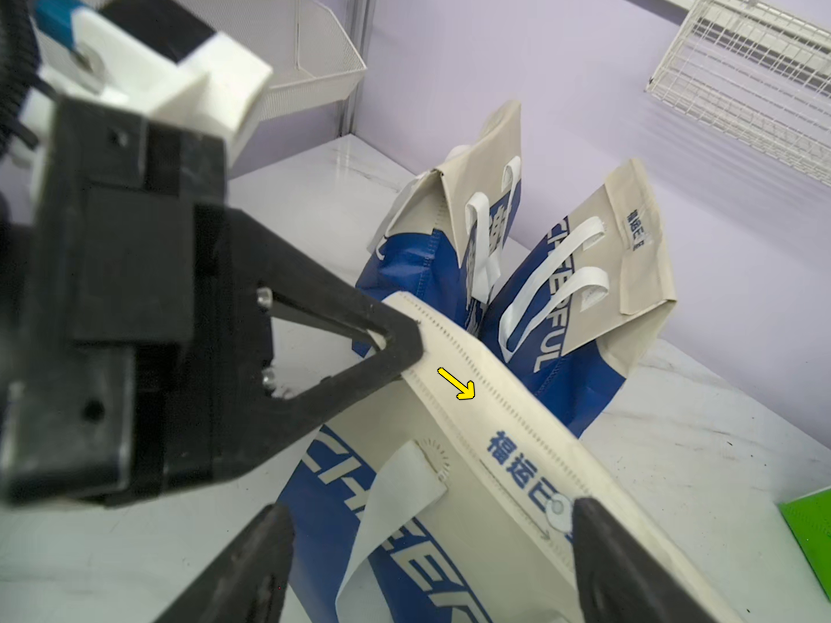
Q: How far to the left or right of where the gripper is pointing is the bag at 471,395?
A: Right by 1.6cm.
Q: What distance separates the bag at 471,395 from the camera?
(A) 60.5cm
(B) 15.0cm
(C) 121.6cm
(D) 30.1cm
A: (B) 15.0cm
